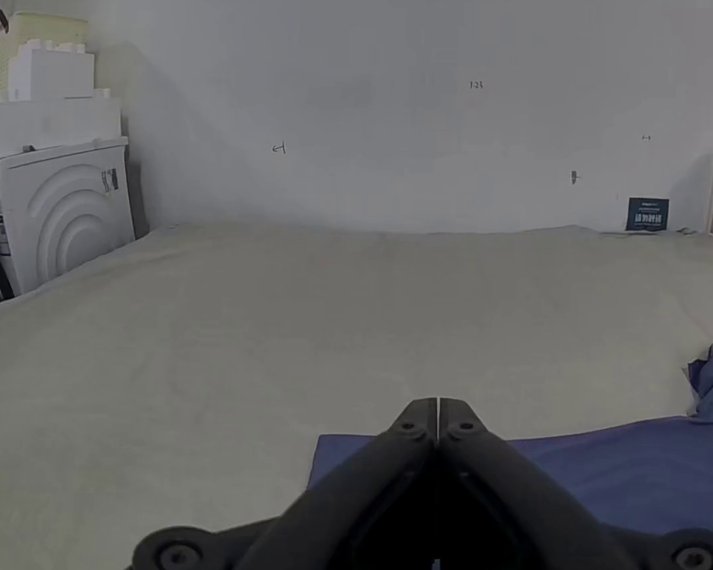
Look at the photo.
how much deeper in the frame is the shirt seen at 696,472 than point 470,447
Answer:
0.161 m
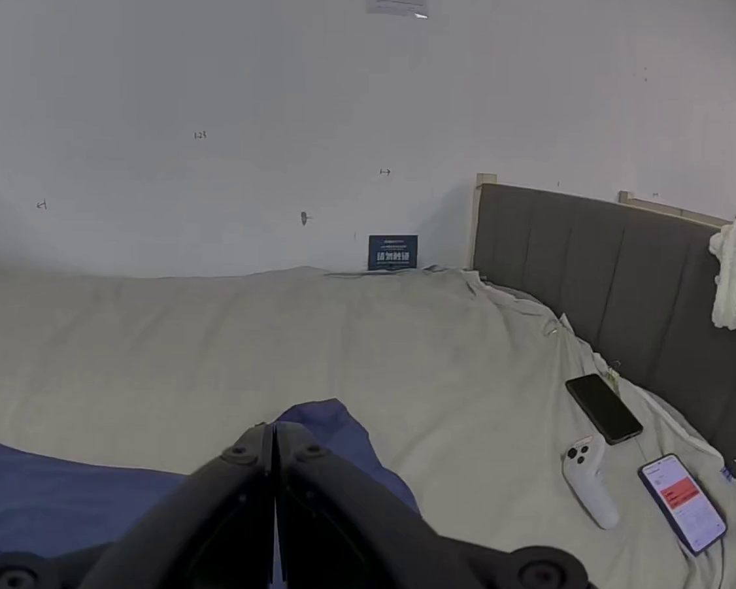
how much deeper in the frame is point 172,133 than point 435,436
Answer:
0.515 m
